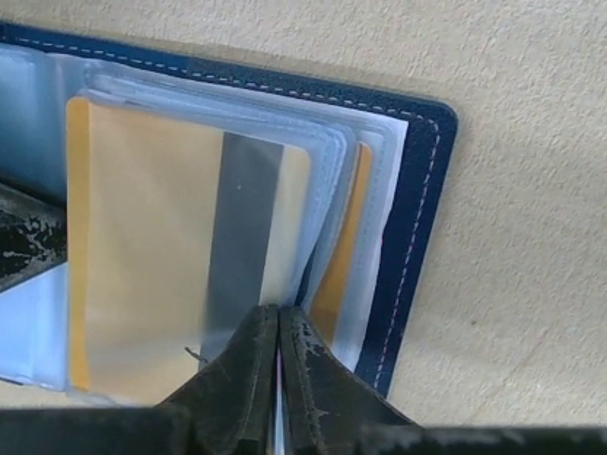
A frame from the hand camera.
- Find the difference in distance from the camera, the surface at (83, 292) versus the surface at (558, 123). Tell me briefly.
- Something like 3.0 centimetres.
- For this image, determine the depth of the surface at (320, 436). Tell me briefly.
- I'd say 7.4 centimetres.
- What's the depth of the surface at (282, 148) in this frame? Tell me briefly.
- It's about 13.8 centimetres away.
